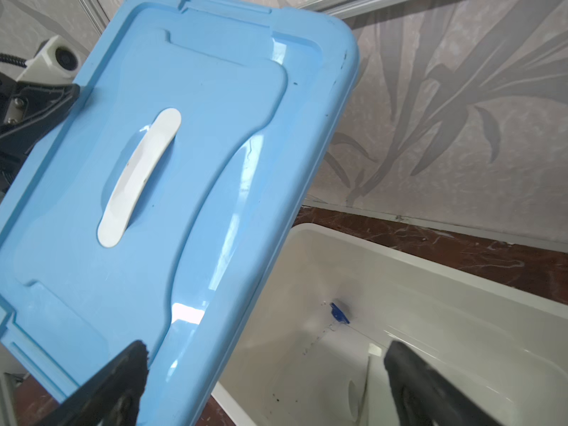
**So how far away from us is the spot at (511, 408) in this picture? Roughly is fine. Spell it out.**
thirty-one centimetres

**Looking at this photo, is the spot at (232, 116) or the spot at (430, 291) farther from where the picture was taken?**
the spot at (430, 291)

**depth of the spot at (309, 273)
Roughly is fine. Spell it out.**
forty-one centimetres

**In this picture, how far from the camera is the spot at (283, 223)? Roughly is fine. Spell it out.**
fifteen centimetres

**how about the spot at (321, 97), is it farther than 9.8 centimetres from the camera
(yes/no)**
yes

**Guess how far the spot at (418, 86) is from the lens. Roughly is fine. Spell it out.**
forty centimetres

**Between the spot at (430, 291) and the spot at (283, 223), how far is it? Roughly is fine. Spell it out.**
twenty-four centimetres

